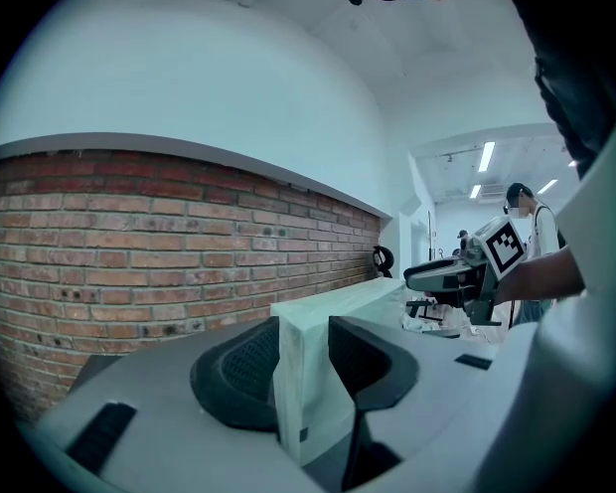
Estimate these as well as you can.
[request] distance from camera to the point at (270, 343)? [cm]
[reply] Roughly 9.4 cm from the viewpoint.
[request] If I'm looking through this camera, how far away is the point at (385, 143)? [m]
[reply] Somewhere near 1.266 m.
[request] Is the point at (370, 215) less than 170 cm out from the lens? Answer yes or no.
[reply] Yes
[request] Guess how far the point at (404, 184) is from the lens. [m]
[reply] Looks like 1.153 m.
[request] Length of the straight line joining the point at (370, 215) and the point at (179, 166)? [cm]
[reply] It's about 129.9 cm.
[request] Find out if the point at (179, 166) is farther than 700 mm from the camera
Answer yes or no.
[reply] No
